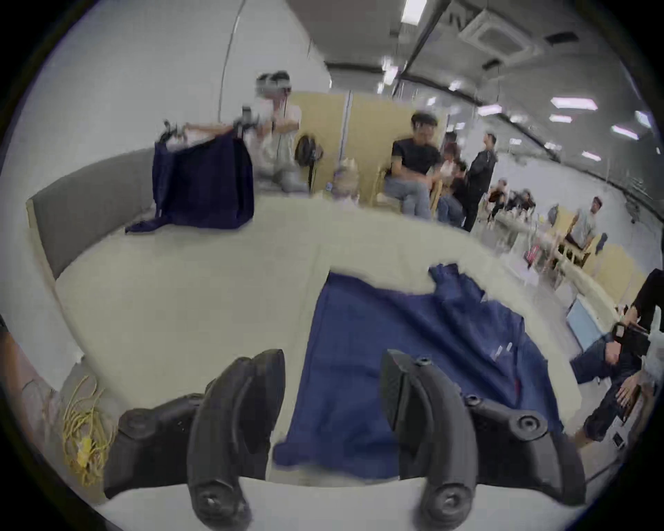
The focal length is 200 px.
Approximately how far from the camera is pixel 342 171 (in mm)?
1797

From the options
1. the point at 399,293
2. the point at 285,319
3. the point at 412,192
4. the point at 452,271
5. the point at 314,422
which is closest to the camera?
the point at 314,422

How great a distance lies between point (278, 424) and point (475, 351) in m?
0.394

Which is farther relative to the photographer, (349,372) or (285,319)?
(285,319)

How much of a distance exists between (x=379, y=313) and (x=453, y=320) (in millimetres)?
178

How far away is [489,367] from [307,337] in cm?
38.4

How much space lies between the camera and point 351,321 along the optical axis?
1.279 feet

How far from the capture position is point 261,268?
50.6cm

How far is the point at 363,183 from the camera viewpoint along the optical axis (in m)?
1.963

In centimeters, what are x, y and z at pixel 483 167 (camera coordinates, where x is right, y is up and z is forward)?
(211.4, 138.3, 197.3)

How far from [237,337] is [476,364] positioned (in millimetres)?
472

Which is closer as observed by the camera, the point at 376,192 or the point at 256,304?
the point at 256,304

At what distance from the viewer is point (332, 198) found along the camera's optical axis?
1.740 metres

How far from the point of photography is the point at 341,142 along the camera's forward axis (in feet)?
5.821

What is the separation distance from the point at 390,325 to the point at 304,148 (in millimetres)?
1816

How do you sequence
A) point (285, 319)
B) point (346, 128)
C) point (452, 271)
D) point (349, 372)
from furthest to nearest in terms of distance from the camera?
point (346, 128), point (452, 271), point (285, 319), point (349, 372)

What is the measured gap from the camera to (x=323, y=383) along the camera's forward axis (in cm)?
27.8

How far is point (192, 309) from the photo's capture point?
1.150 feet

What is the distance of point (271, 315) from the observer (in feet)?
1.245

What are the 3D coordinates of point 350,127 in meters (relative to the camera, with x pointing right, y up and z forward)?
(0.188, 1.423, 1.678)

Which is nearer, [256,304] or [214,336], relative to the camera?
[214,336]

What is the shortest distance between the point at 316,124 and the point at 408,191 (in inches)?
46.79

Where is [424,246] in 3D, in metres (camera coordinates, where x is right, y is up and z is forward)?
(0.387, 0.083, 0.762)
